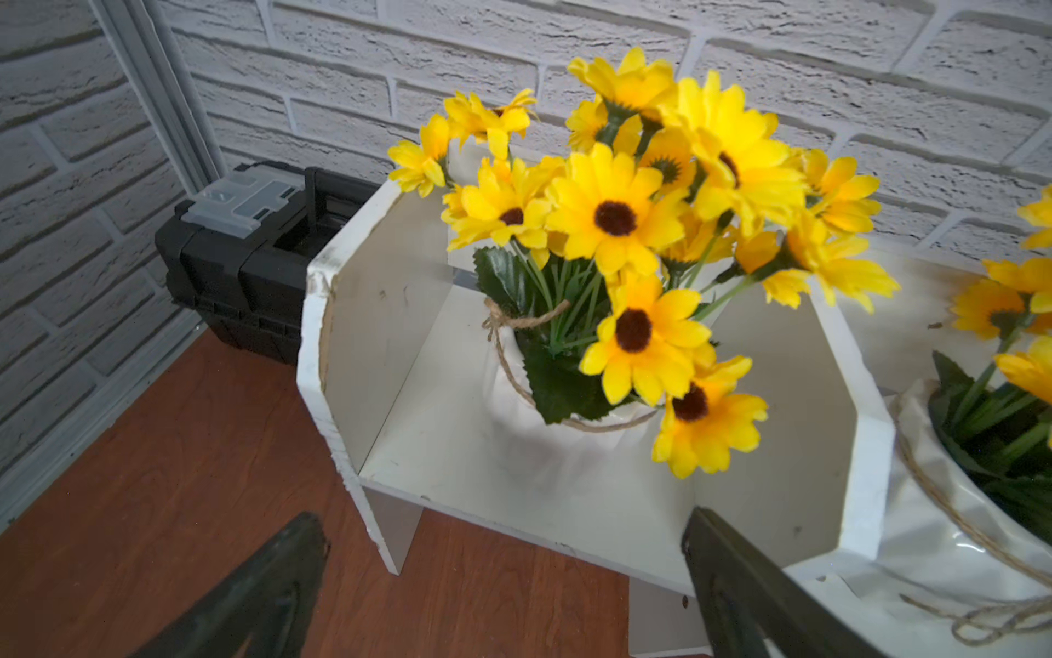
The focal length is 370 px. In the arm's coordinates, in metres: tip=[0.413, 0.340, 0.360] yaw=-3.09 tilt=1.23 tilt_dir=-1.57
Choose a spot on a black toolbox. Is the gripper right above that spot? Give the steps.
Black toolbox: pixel (239, 279)
Where the gripper would land: (465, 654)
Offset right in the image ≈ -0.261 m
Offset up in the image ≈ 0.260 m
Image right, in the arm's axes = (cos(yaw), sin(yaw)) = (cos(-3.09), sin(-3.09)) = (-0.999, -0.052)
Image up, in the arm's axes = (-sin(yaw), cos(yaw)) = (0.052, -0.999)
Move = offset right * image right + offset up * image up = -0.261 * (-0.999, -0.052) + 0.260 * (0.052, -0.999) = (0.274, -0.246) m
New position = tip + move = (0.413, 0.340) + (0.274, -0.246) = (0.687, 0.094) m
Length of the move = sqrt(0.274^2 + (-0.246)^2) = 0.368 m
Lined up (within 0.02 m)? 0.368 >= 0.02, so no
